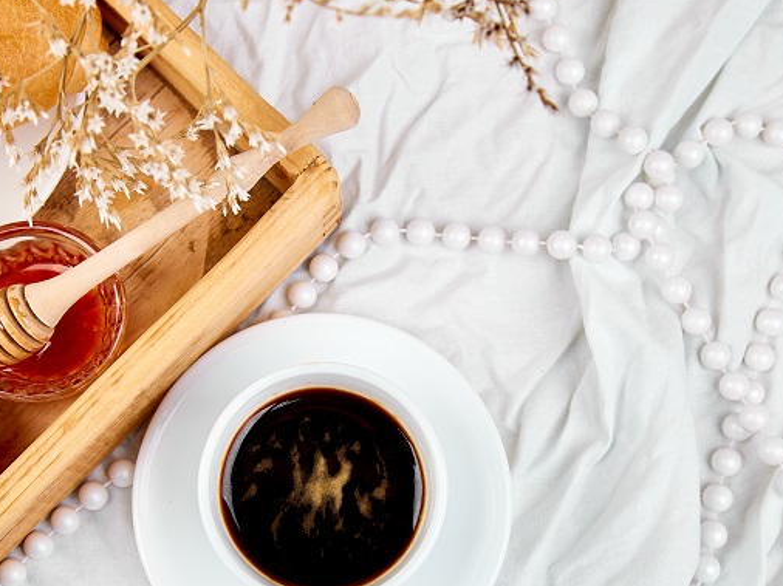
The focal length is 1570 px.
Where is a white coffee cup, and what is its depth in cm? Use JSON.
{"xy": [322, 382], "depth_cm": 56.4}
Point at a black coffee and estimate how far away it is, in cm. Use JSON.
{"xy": [322, 490], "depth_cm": 57.9}
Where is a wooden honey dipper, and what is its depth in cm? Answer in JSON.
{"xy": [56, 294], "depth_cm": 53.2}
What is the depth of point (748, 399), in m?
0.650
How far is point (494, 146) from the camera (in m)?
0.658
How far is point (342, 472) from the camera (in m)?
0.580
